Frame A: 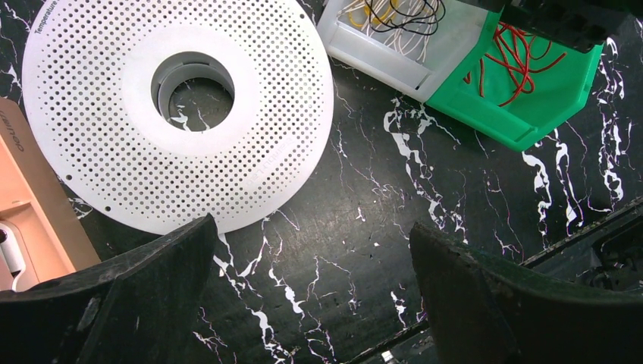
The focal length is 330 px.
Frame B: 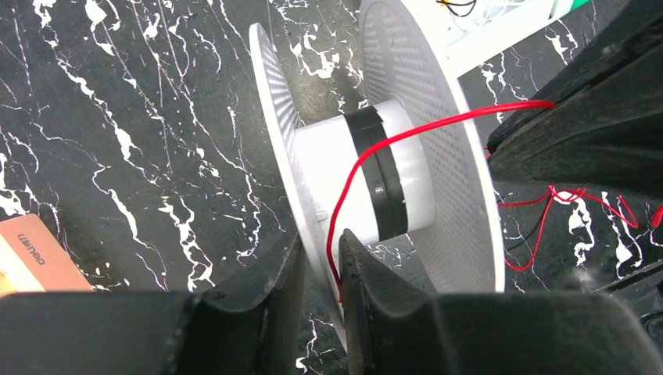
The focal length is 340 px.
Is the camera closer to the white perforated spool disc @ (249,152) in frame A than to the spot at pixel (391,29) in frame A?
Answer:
yes
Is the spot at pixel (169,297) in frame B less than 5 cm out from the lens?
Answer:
yes
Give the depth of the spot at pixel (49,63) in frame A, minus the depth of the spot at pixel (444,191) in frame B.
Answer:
5.1 cm
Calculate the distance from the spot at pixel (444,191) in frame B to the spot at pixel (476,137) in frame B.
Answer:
4.3 cm
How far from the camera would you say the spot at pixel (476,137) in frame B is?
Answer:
11.0 cm
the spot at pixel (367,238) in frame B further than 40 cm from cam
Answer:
no
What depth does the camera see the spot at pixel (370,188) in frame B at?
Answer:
16.7 cm
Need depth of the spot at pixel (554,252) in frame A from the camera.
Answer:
38.3 cm
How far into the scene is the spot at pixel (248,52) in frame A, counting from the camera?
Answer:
22.9 cm
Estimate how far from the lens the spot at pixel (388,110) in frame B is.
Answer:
17.2 cm
